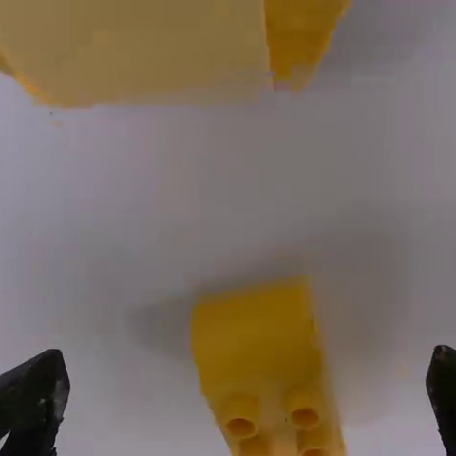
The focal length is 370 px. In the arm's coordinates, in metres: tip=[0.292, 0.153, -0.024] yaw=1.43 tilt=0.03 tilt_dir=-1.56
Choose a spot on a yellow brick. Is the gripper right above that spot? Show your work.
Yellow brick: at (259, 347)
Spot straight below the gripper: (249, 368)
Offset right in the image ≈ 0.004 m
Offset up in the image ≈ 0.011 m
Image right, in the arm's axes = (cos(yaw), sin(yaw)) = (cos(1.43), sin(1.43)) = (0.140, 0.990)
Image up, in the arm's axes = (-sin(yaw), cos(yaw)) = (-0.990, 0.140)
Move = offset right · image right + offset up · image up = 0.004 · (0.140, 0.990) + 0.011 · (-0.990, 0.140) = (-0.010, 0.005) m
Goal = tip + move = (0.292, 0.153) + (-0.010, 0.005) = (0.282, 0.158) m
Distance to move = √((-0.010)² + 0.005²) = 0.011 m
Lined up (within 0.02 m)? 0.011 < 0.02, so yes
